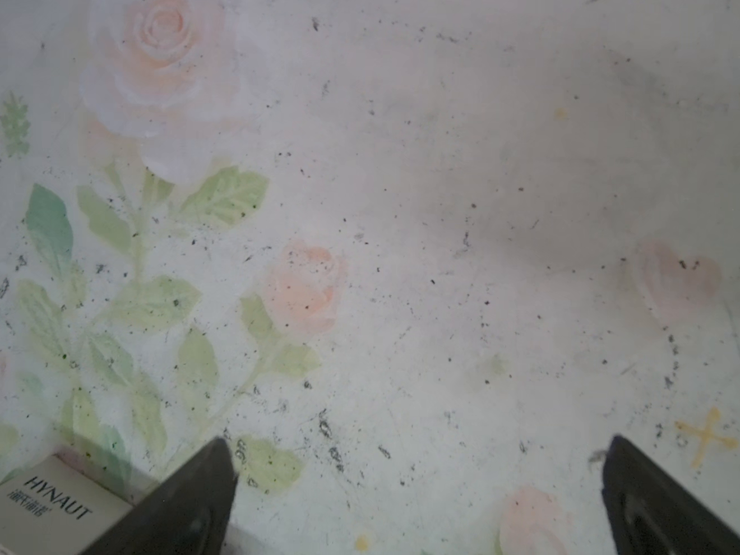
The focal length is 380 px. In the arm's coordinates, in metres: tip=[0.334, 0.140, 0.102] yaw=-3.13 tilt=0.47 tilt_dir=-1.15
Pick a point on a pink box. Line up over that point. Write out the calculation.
Pink box: pixel (35, 504)
Going straight down, the gripper lands at: (450, 344)
Gap right in the image: about -0.219 m
Gap up in the image: about -0.083 m
Image right, in the arm's axes = (cos(yaw), sin(yaw)) = (cos(-3.13), sin(-3.13)) = (-1.000, -0.012)
Image up, in the arm's axes = (-sin(yaw), cos(yaw)) = (0.012, -1.000)
Move = gap right * image right + gap up * image up = -0.219 * (-1.000, -0.012) + (-0.083) * (0.012, -1.000) = (0.218, 0.086) m
Goal = tip + move = (0.334, 0.140) + (0.218, 0.086) = (0.552, 0.226) m
Distance to move = sqrt(0.218^2 + 0.086^2) = 0.234 m
Lined up before the move (within 0.02 m)? 0.234 >= 0.02, so no
